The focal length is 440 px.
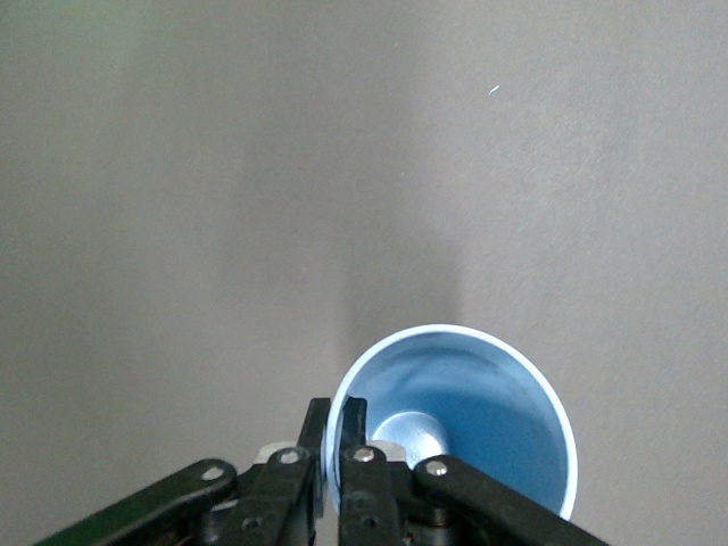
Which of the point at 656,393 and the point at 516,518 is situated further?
the point at 656,393

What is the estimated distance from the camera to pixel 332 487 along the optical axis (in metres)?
0.13

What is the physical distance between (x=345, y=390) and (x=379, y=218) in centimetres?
15.9

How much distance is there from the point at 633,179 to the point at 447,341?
19.2 cm

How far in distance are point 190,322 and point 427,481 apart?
0.733ft

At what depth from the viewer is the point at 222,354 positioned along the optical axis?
28.2 centimetres

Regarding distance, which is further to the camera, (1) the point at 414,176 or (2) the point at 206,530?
(1) the point at 414,176

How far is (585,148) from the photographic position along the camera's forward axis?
0.28 metres

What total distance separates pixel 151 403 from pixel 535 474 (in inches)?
9.16

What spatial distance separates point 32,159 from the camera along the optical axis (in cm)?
32.2

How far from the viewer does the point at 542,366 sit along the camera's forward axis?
0.26 meters

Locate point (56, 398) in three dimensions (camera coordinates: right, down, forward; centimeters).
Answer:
(-20.4, 7.9, 28.6)

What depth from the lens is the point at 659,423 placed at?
0.817 feet

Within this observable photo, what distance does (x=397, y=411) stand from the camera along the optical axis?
0.22 meters

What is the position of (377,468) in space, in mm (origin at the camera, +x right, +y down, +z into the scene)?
(2, 49, 113)

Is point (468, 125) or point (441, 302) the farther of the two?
point (468, 125)

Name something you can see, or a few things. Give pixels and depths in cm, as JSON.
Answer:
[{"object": "cup", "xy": [478, 398], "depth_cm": 19.0}]

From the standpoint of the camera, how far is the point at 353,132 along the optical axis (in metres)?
0.30
